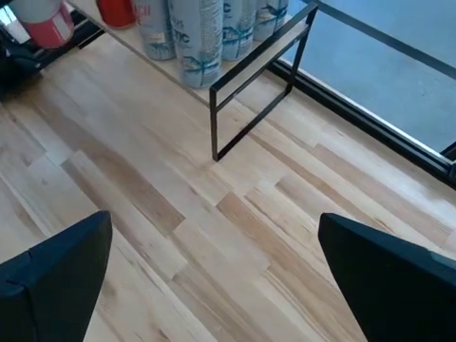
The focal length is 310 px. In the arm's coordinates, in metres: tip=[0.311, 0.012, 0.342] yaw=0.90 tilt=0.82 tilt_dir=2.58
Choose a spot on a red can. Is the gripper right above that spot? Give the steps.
Red can: at (115, 13)
Spot straight below the gripper: (231, 297)
Offset right in the image ~ -0.146 m
Offset up in the image ~ 0.366 m
Image right, in the arm's axes = (cos(yaw), sin(yaw)) = (cos(0.90), sin(0.90)) = (0.622, 0.783)
Image up, in the arm's axes = (-sin(yaw), cos(yaw)) = (-0.783, 0.622)
Move = offset right * image right + offset up * image up = -0.146 * (0.622, 0.783) + 0.366 * (-0.783, 0.622) = (-0.377, 0.113) m
Target = tip + move = (0.311, 0.012) + (-0.377, 0.113) = (-0.066, 0.125) m
Length of the move = sqrt((-0.377)**2 + 0.113**2) = 0.394 m
Lined up (within 0.02 m)? 0.394 >= 0.02, so no
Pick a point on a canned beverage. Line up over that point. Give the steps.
Canned beverage: at (265, 17)
Spot straight below the gripper: (231, 297)
Offset right in the image ~ 0.061 m
Offset up in the image ~ 0.320 m
Image right, in the arm's axes = (cos(yaw), sin(yaw)) = (cos(0.90), sin(0.90)) = (0.622, 0.783)
Image up, in the arm's axes = (-sin(yaw), cos(yaw)) = (-0.783, 0.622)
Move = offset right * image right + offset up * image up = 0.061 * (0.622, 0.783) + 0.320 * (-0.783, 0.622) = (-0.213, 0.247) m
Target = tip + move = (0.311, 0.012) + (-0.213, 0.247) = (0.098, 0.259) m
Length of the move = sqrt((-0.213)**2 + 0.247**2) = 0.326 m
Lined up before the move (within 0.02 m)? 0.326 >= 0.02, so no
